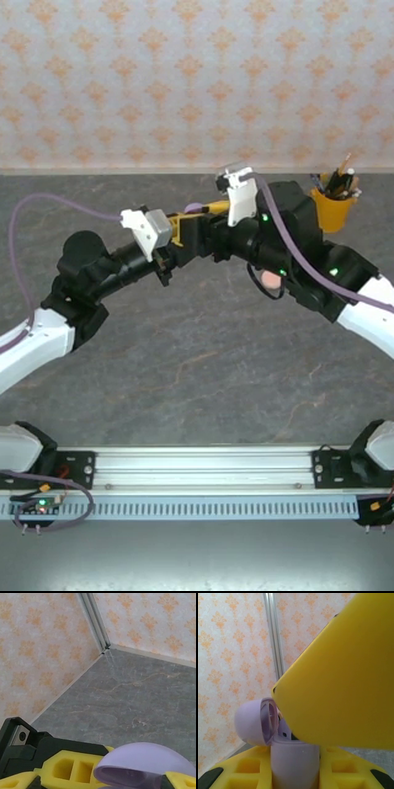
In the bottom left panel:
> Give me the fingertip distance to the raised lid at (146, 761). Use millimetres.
About 20 millimetres straight-line.
